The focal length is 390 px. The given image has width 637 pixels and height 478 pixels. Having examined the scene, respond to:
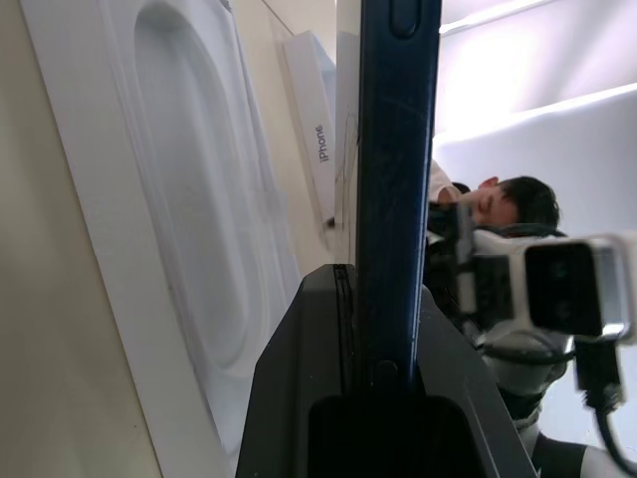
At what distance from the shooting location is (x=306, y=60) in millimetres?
385

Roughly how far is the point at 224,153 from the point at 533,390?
27.6 cm

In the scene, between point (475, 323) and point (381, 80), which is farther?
point (475, 323)

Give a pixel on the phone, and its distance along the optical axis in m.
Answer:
(397, 148), 0.056 m

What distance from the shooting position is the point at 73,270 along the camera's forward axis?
111 mm

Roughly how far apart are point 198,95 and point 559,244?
7.13 inches

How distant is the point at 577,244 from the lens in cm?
16.4

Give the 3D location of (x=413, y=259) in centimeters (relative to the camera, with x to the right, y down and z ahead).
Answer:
(1.4, 0.3, 5.7)

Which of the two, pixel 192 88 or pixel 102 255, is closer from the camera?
pixel 102 255

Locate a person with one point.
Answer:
(508, 199)

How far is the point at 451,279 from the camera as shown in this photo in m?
0.198

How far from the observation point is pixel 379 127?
5.6 cm

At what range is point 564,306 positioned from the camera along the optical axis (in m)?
0.169

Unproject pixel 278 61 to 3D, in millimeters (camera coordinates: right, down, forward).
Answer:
(-37, -168, 362)

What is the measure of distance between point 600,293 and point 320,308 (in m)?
0.142

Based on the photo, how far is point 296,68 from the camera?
0.387 metres

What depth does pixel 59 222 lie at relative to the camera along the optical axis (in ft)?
0.359

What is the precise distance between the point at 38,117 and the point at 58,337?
0.062m

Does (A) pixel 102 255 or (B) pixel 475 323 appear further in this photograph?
(B) pixel 475 323
